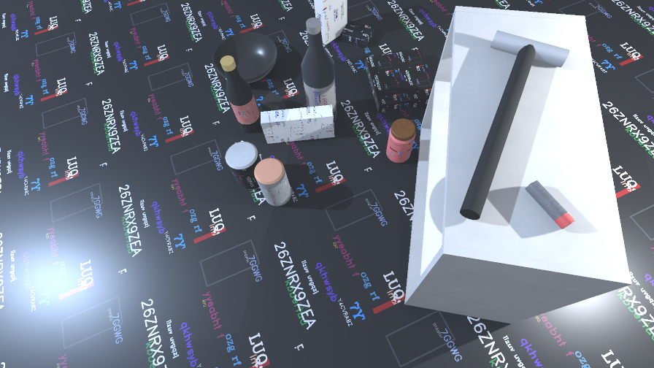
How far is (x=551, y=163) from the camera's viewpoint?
51.2 centimetres

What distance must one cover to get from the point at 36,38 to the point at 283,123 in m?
0.955

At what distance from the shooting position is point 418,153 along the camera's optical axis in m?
0.948

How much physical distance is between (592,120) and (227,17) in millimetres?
1080

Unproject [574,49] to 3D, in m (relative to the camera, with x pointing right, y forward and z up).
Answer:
(0.399, 0.604, 0.217)

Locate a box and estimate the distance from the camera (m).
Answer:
[399, 80], 1.016 m

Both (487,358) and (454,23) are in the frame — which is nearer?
(454,23)

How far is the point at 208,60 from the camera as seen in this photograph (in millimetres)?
1137

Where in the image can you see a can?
(243, 163)

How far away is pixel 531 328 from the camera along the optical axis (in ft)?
2.457

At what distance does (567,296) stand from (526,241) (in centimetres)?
13.7

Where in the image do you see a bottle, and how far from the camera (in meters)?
[318, 69], 0.825 meters

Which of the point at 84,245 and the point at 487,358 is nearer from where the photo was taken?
the point at 487,358

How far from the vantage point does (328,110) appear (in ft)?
2.993

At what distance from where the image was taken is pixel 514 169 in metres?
0.510

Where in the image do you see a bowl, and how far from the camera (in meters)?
(247, 55), 1.129 meters

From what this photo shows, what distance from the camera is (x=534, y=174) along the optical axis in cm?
50.5

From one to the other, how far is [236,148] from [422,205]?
449mm

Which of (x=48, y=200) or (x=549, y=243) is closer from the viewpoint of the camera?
(x=549, y=243)

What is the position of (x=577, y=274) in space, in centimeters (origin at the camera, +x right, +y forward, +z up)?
(29.6, 44.2, -10.6)

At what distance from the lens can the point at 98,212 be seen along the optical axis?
918 mm
